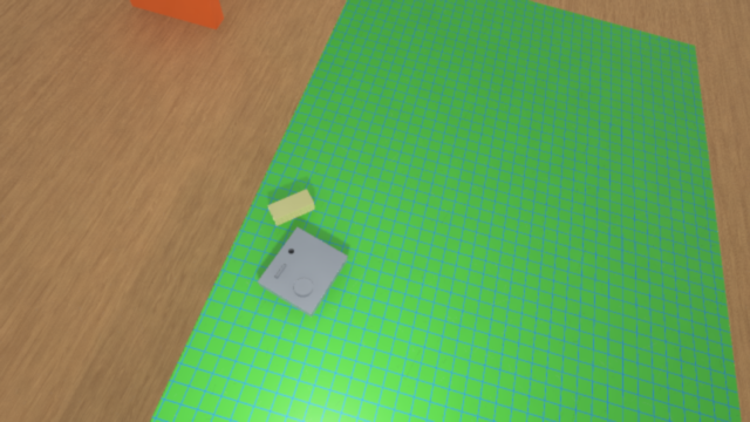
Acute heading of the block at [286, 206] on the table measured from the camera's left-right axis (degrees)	29
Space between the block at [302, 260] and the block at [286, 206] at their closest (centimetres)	3.7
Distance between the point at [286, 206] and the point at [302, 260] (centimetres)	13.5
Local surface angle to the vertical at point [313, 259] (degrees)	90
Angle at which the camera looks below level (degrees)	64
